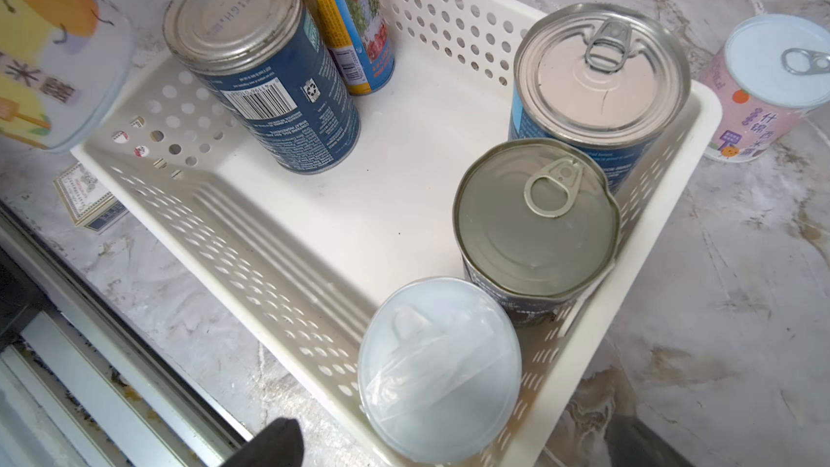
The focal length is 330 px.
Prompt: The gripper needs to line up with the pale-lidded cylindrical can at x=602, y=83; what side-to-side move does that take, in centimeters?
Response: I'd say 7.2 centimeters to the right.

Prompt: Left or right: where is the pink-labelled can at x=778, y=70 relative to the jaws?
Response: That's right.

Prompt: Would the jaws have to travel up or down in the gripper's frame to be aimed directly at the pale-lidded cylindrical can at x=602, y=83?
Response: It's up in the gripper's frame.

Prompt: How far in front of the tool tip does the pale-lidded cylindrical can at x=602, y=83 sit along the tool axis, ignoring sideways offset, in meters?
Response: Around 0.123 meters to go.

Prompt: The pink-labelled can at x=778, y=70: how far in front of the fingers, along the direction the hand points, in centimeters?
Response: Estimated 18.5 centimeters.

